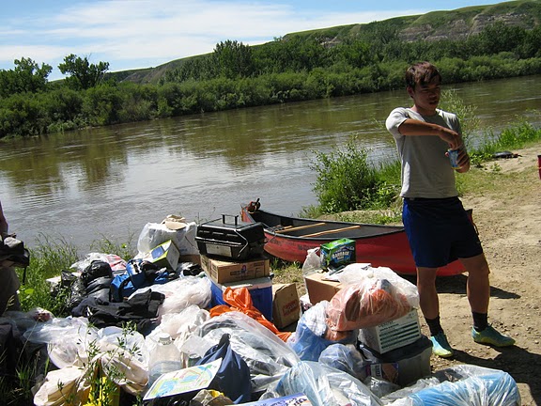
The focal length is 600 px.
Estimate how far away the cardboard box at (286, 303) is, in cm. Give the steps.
Endpoints: (282, 283), (283, 329)
Physical span ≈ 39.7 cm
Span in pixels = √((283 - 282)² + (329 - 283)²) = 46 px
Distance from the camera = focal length × physical span / span in pixels = 600 × 39.7 / 46 = 517.8 cm
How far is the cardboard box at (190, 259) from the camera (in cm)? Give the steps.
Endpoints: (179, 257), (200, 260)
Physical span ≈ 22.9 cm
Span in pixels = √((200 - 179)² + (260 - 257)²) = 21 px
Distance from the camera = focal length × physical span / span in pixels = 600 × 22.9 / 21 = 654.3 cm
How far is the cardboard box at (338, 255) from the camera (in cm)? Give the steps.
Endpoints: (320, 253), (356, 253)
Physical span ≈ 28.8 cm
Span in pixels = 356 - 320 = 36 px
Distance from the camera = focal length × physical span / span in pixels = 600 × 28.8 / 36 = 480.0 cm
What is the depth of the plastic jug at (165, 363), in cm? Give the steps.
Endpoints: (167, 333), (148, 386)
Physical span ≈ 35.0 cm
Span in pixels = √((167 - 148)² + (386 - 333)²) = 56 px
Distance from the camera = focal length × physical span / span in pixels = 600 × 35.0 / 56 = 375.0 cm
